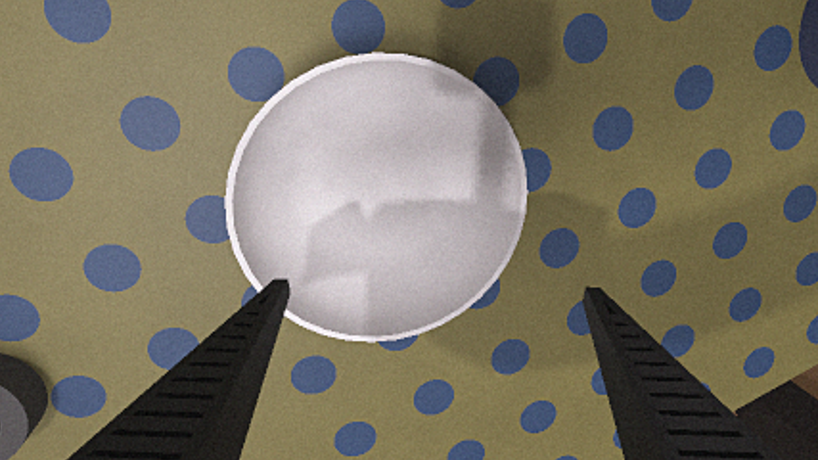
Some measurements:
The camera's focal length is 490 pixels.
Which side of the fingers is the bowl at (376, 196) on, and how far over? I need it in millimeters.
33 left
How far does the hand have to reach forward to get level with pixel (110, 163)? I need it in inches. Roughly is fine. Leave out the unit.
3
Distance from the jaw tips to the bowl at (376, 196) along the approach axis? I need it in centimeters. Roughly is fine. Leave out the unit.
10
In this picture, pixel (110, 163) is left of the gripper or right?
left
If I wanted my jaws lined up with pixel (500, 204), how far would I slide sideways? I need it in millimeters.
33 right
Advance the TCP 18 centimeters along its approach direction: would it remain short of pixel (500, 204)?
no
